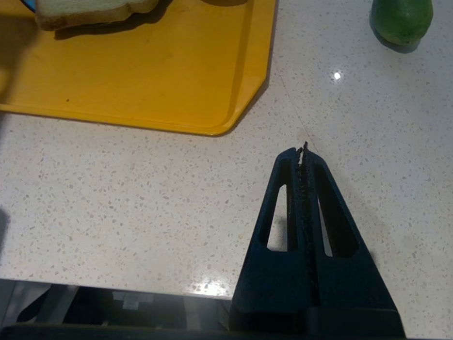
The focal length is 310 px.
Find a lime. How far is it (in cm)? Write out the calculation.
Pixel: (401, 17)
Opposite edges: (373, 22), (430, 22)
Size in pixels = 430 - 373 = 57 px
True size ≈ 6.4 cm
Distance = focal length · true size / size in pixels = 310 · 6.4 / 57 = 34.8 cm
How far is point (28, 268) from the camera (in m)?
0.299
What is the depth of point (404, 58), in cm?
39.0
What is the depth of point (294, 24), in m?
0.393
